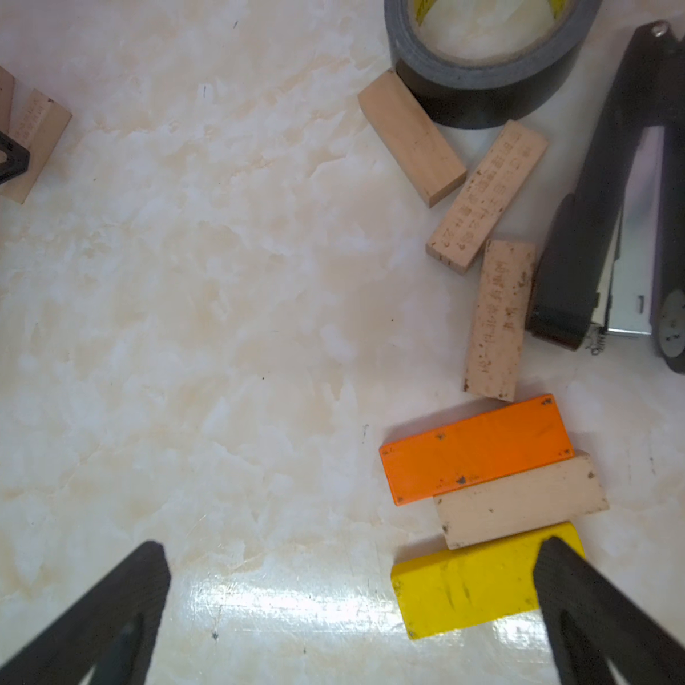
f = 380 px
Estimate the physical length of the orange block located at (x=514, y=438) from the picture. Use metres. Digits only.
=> 0.089
